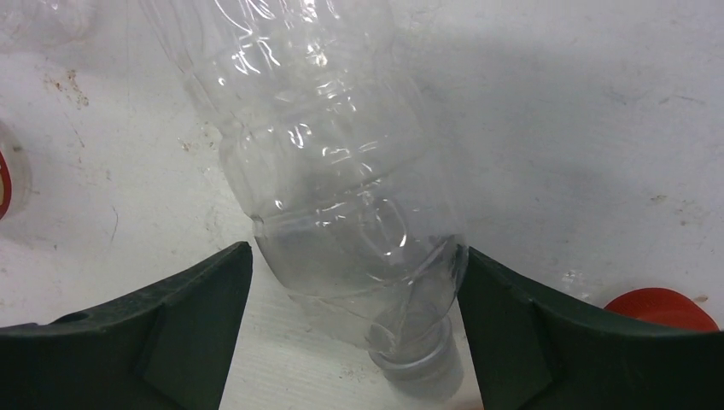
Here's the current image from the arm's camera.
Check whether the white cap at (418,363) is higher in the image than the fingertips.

No.

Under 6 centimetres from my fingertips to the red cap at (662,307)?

No.

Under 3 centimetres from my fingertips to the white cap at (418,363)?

No.

